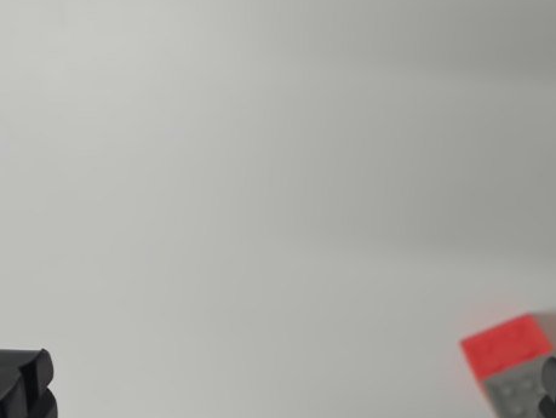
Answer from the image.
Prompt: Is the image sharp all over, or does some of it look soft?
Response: Some of it looks soft, with the plain surface and the item at the lower right slightly blurry.

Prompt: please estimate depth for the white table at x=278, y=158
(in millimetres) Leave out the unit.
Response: 409

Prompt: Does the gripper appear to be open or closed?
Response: It appears open.

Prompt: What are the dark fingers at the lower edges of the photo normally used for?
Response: They are normally used for grasping and holding objects.

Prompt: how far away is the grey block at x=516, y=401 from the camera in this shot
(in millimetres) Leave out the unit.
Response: 360

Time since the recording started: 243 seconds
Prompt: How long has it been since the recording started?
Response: 243 seconds

